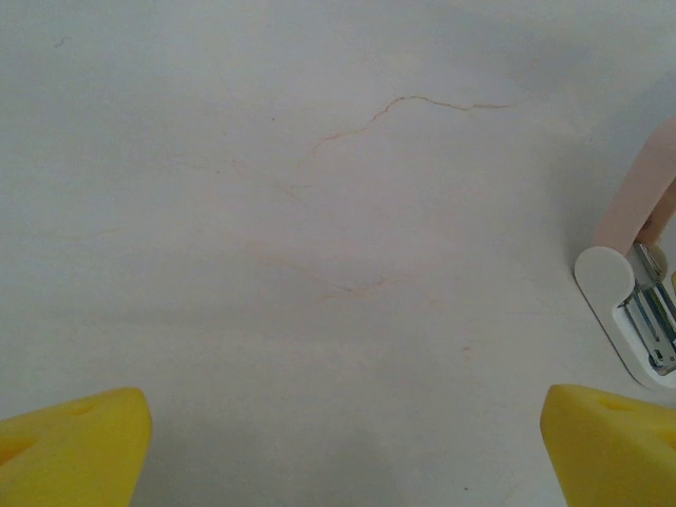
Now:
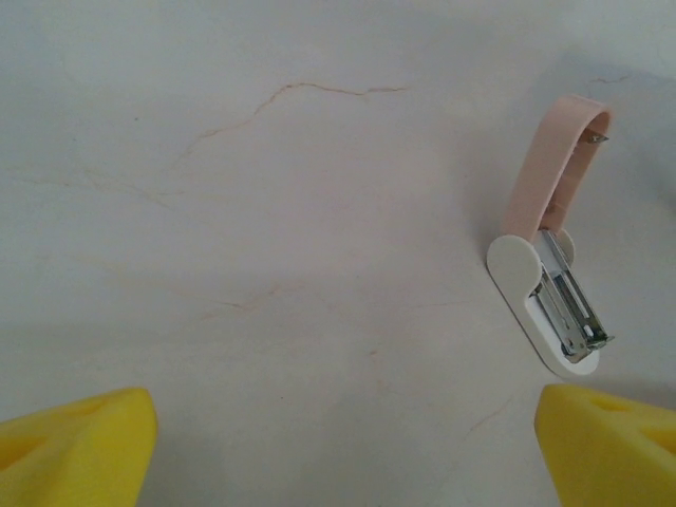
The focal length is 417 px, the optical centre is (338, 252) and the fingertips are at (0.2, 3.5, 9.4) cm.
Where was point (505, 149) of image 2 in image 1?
[598, 165]
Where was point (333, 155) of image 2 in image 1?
[438, 164]
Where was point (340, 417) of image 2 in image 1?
[433, 405]
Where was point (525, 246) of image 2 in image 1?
[617, 258]
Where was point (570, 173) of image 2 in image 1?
[673, 192]
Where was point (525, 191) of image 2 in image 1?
[624, 206]
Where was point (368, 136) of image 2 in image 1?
[471, 148]
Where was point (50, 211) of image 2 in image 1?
[204, 193]
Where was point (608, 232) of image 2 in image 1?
out of view
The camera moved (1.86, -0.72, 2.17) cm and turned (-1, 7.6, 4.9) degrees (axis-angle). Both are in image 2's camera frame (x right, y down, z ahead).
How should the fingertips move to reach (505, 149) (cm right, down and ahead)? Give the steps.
In image 1: (598, 165)
Lens distortion: small, but the point shifts too little to triangulate reliably
Estimated depth ≈ 22.9 cm
Right of the camera = (x - centre x) * depth / focal length = (505 - 338) * 22.9 / 417 = 9.2 cm
Down from the camera = (y - centre y) * depth / focal length = (149 - 252) * 22.9 / 417 = -5.7 cm
Offset = (right, down, depth) - fingertips = (9.2, -5.7, 22.9) - (0.2, 3.5, 9.4) = (9.0, -9.2, 13.5) cm
Between the fingers? no
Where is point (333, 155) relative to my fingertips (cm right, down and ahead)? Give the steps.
In image 1: (438, 164)
Lens distortion: small
With the camera's turn undone = (438, 164) rotated by (1, -7.6, -4.9) degrees = (373, 153)
Parallax in x = 373 - 333 = 40 px
Pixels from centre = 373 - 338 = 35 px
Depth = (focal length * move right - pixels from centre * move ahead) / parallax = (417 * 1.86 - 35 * 2.17) / 40 = (775.62 - 75.95) / 40 = 699.67 / 40 = 17.5 cm
Right of the camera = (x - centre x) * depth / focal length = (333 - 338) * 17.5 / 417 = -0.2 cm
Down from the camera = (y - centre y) * depth / focal length = (155 - 252) * 17.5 / 417 = -4.1 cm
Offset = (right, down, depth) - fingertips = (-0.2, -4.1, 17.5) - (0.2, 3.5, 9.4) = (-0.4, -7.6, 8.1) cm
Between the fingers? no
